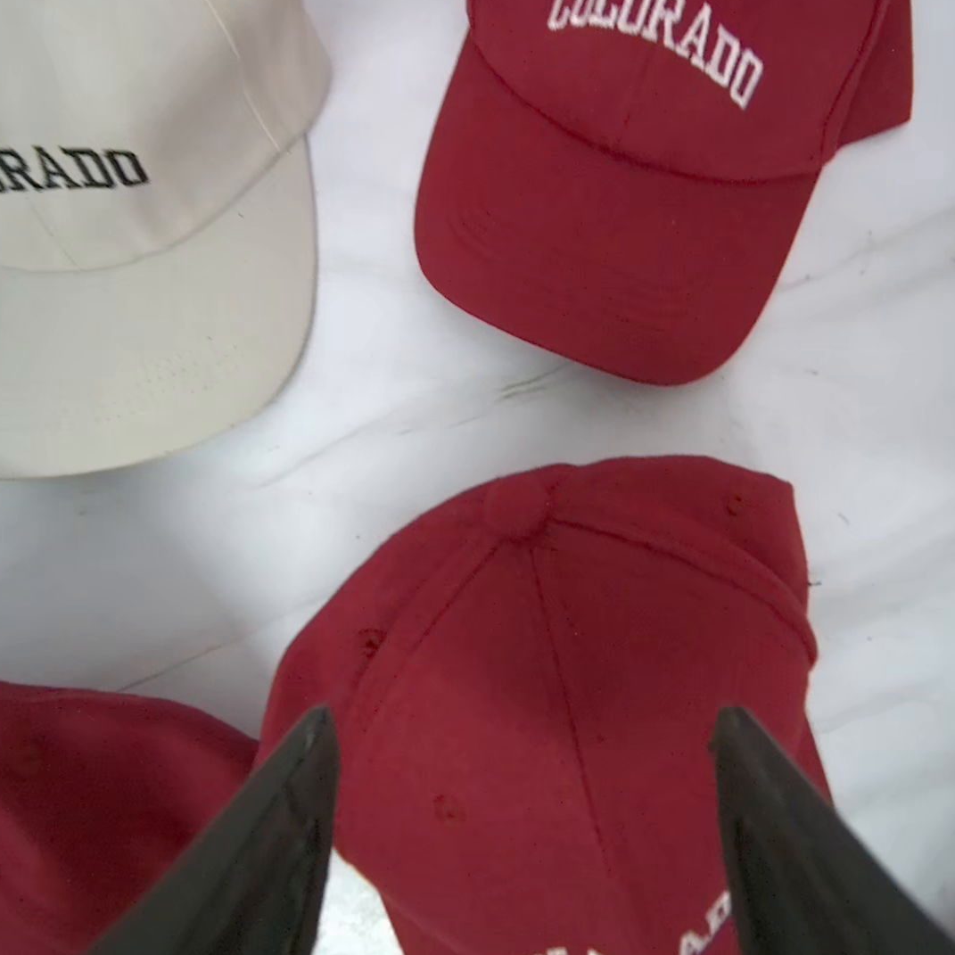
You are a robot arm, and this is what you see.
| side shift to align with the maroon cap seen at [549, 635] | Right by 5 mm. |
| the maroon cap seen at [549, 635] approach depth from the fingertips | 39 mm. |
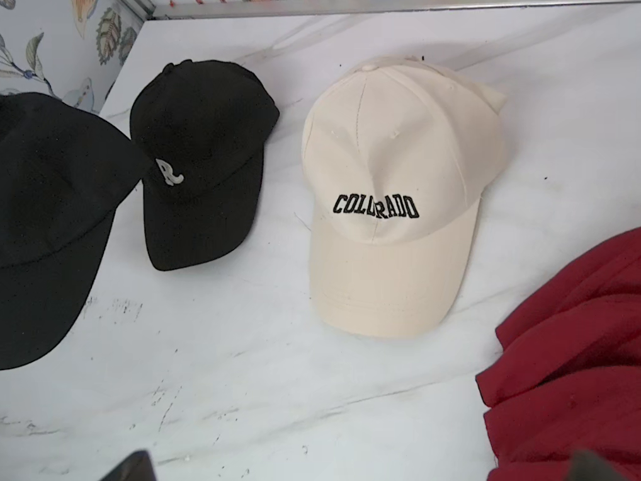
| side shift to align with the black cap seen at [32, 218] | Left by 269 mm. |
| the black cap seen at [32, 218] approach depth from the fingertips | 249 mm. |
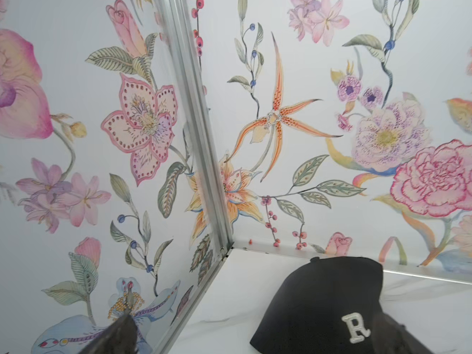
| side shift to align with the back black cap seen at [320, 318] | Right by 86 mm. |
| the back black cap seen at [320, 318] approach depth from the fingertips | 153 mm. |
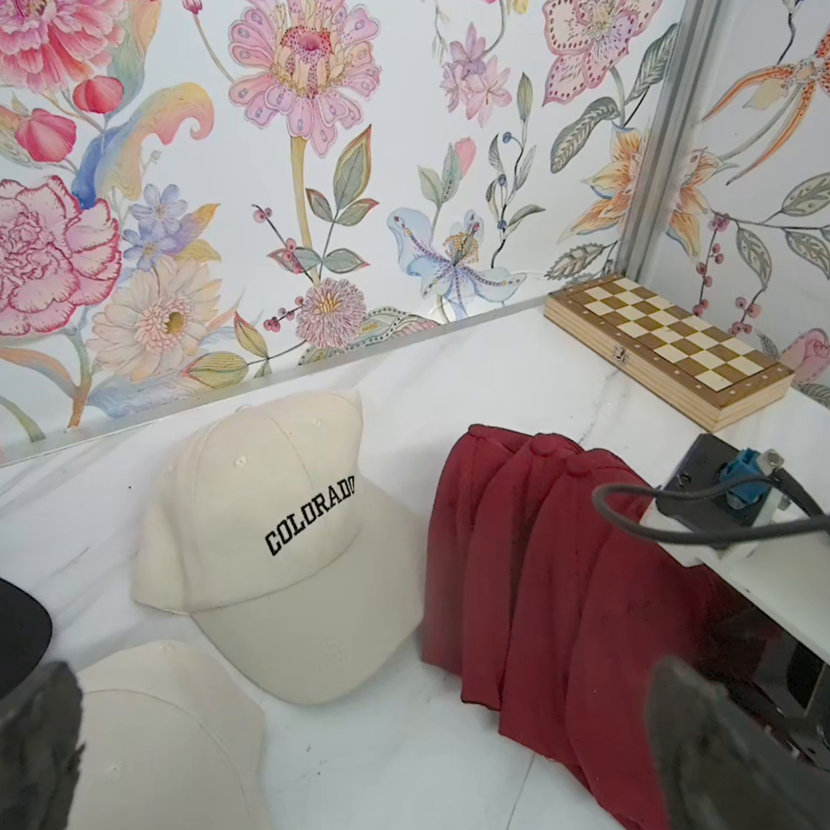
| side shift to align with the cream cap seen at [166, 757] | Left by 89 mm. |
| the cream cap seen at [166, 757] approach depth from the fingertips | 93 mm. |
